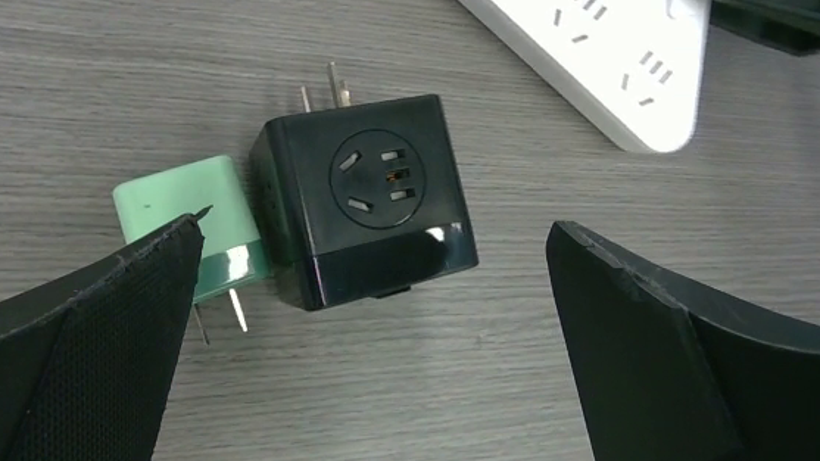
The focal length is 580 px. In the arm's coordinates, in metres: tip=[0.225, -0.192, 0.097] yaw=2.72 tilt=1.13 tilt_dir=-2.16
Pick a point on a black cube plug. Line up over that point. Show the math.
Black cube plug: pixel (364, 217)
Where the gripper would land: (351, 244)
Error right in the image ≈ 0.004 m
Error up in the image ≈ 0.008 m
Image right, in the arm's axes = (cos(yaw), sin(yaw)) = (cos(2.72), sin(2.72)) = (-0.912, 0.409)
Image up, in the arm's axes = (-sin(yaw), cos(yaw)) = (-0.409, -0.912)
Move = error right * image right + error up * image up = 0.004 * (-0.912, 0.409) + 0.008 * (-0.409, -0.912) = (-0.007, -0.006) m
Goal = tip + move = (0.225, -0.192) + (-0.007, -0.006) = (0.218, -0.198) m
Length of the move = sqrt((-0.007)^2 + (-0.006)^2) = 0.009 m
Already lined up (within 0.02 m)? 0.009 < 0.02, so yes
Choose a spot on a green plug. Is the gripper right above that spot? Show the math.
Green plug: pixel (153, 199)
Where the gripper would land: (351, 244)
Error right in the image ≈ -0.058 m
Error up in the image ≈ 0.016 m
Image right, in the arm's axes = (cos(yaw), sin(yaw)) = (cos(2.72), sin(2.72)) = (-0.912, 0.409)
Image up, in the arm's axes = (-sin(yaw), cos(yaw)) = (-0.409, -0.912)
Move = error right * image right + error up * image up = -0.058 * (-0.912, 0.409) + 0.016 * (-0.409, -0.912) = (0.046, -0.038) m
Goal = tip + move = (0.225, -0.192) + (0.046, -0.038) = (0.271, -0.230) m
Length of the move = sqrt(0.046^2 + (-0.038)^2) = 0.060 m
Lined up (within 0.02 m)? 0.060 >= 0.02, so no
